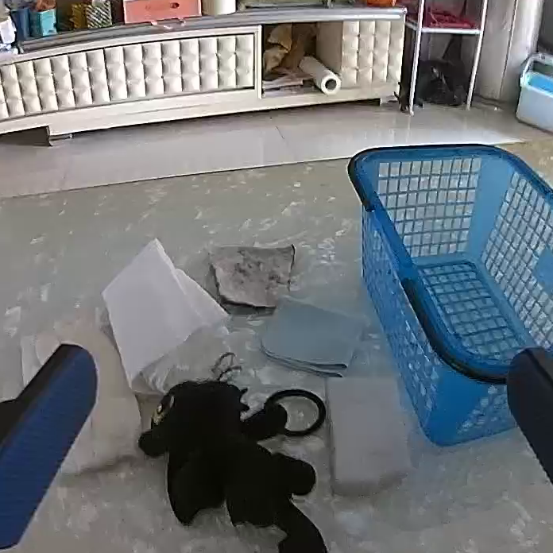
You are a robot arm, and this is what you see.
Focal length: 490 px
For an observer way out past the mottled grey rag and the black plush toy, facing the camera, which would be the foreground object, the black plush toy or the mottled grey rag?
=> The mottled grey rag
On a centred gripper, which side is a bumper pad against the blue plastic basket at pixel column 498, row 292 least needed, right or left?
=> Left
